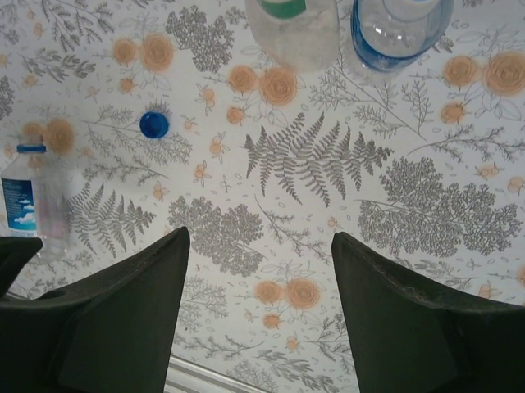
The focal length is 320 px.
If someone said the wider bottle at pixel 31,182 is to the right of the blue cap at pixel 153,123 in this photo, would they be right? -> no
In the camera view, which side of the wider bottle at pixel 31,182, left or right, faces toward the gripper? -> right
